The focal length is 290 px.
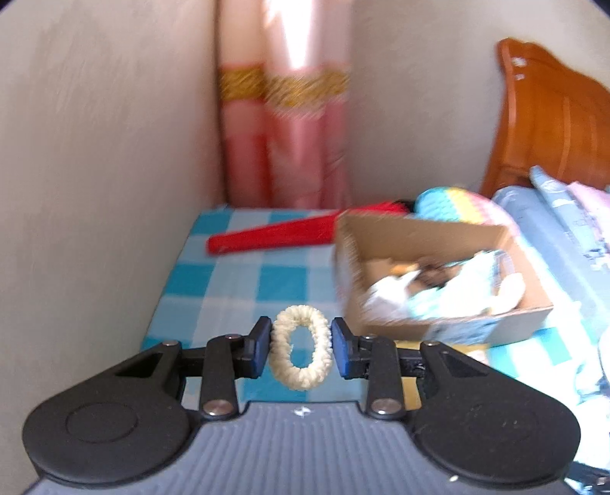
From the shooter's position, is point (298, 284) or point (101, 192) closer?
point (101, 192)

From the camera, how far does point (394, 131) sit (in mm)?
991

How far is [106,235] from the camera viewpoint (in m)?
0.19

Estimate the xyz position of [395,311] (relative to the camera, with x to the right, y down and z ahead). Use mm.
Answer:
(67, 47, 200)

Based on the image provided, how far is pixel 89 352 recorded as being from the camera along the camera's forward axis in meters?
0.16

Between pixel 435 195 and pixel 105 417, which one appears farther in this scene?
pixel 435 195

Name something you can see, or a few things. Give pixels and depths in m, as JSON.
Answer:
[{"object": "cream knitted scrunchie", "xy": [300, 352], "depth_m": 0.248}]

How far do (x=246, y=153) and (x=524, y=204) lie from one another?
0.92m

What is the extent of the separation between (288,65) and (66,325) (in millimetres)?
408

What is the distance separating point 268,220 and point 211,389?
1.162 feet

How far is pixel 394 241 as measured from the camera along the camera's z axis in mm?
316

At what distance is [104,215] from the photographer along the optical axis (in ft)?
0.61

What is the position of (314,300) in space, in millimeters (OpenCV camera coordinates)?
(10, 56, 299)

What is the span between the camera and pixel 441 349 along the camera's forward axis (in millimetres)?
86

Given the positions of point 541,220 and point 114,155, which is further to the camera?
point 541,220

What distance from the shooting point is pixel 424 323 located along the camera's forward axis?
0.20 m

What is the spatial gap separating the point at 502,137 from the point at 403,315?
3.401 feet

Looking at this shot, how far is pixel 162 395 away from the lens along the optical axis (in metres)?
0.06
